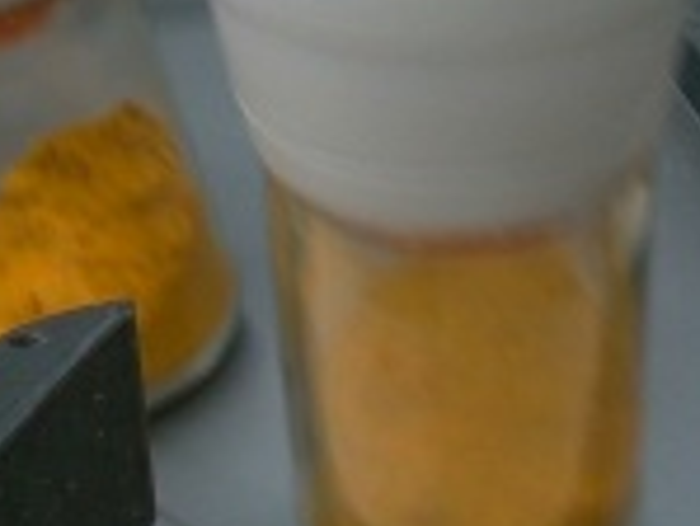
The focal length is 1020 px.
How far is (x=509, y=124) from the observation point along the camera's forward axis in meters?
0.118

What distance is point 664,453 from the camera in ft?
0.667

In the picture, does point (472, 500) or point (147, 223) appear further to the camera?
point (147, 223)

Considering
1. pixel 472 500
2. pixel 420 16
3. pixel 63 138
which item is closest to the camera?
pixel 420 16

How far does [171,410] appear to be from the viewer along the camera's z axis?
0.728 ft

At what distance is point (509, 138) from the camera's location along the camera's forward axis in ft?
0.390

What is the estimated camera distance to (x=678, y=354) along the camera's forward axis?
8.69 inches

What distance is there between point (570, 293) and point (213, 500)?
9.7cm

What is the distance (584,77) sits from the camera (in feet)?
0.382

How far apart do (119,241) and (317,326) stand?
63mm

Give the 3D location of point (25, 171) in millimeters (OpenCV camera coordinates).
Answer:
(-55, -16, 186)

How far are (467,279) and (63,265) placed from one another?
92 mm

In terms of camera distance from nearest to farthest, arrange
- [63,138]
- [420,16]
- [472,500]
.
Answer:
[420,16] < [472,500] < [63,138]

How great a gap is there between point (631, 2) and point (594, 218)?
0.101 feet

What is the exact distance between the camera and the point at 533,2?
109 mm

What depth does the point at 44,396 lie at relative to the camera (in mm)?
79

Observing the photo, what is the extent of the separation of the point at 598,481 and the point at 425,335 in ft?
0.149

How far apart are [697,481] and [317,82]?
12.4 cm

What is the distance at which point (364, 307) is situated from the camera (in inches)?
5.51

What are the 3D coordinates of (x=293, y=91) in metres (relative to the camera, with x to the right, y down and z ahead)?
(-0.006, -0.020, 0.123)

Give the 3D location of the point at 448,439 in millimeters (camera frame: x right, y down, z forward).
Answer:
(15, 26, 148)

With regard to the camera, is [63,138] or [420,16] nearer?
[420,16]
